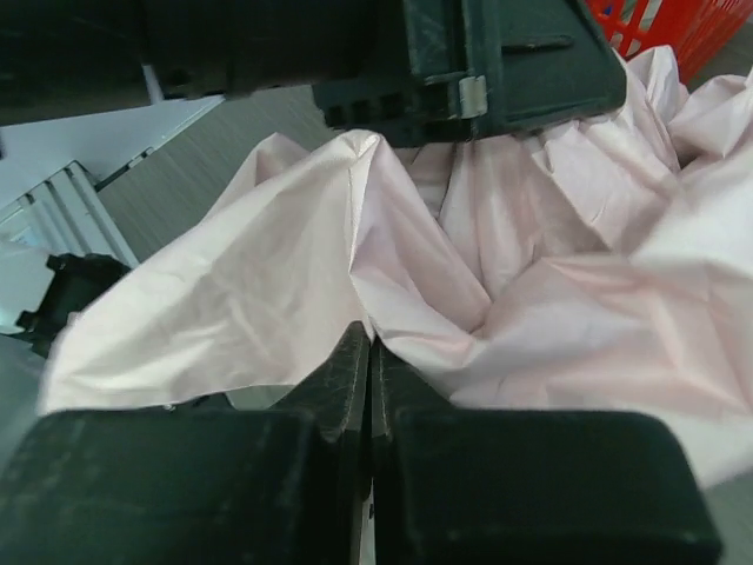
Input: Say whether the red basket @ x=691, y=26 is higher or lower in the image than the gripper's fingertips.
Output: higher
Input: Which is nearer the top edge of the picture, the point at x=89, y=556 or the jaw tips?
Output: the jaw tips
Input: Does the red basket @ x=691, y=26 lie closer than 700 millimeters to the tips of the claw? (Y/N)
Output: Y
